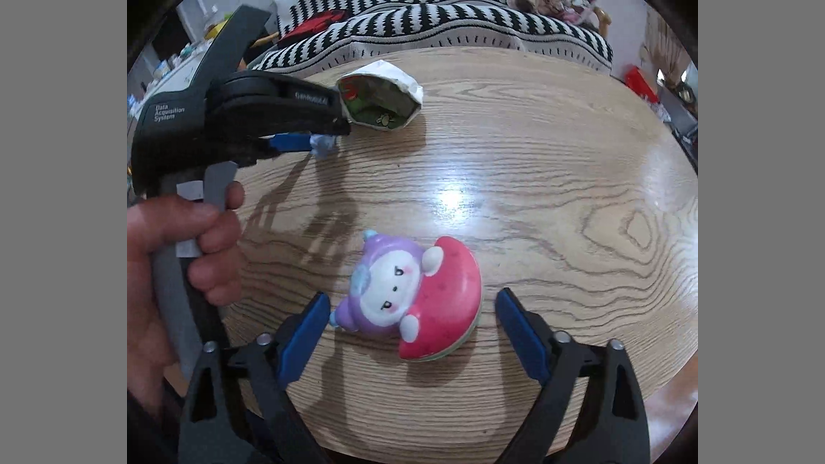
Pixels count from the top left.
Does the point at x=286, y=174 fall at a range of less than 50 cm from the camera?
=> yes
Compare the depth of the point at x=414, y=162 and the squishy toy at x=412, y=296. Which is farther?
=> the point at x=414, y=162
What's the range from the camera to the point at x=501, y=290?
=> 10.8 cm
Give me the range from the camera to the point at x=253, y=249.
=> 16.2 cm
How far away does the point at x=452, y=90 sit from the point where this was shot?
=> 21.3 cm
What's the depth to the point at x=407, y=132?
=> 18.9 cm
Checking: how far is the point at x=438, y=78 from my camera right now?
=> 23.2 cm
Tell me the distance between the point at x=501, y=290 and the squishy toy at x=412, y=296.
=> 5.2 cm
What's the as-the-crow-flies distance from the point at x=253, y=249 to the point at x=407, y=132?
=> 18.1 cm
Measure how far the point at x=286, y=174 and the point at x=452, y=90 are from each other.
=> 20.9 cm
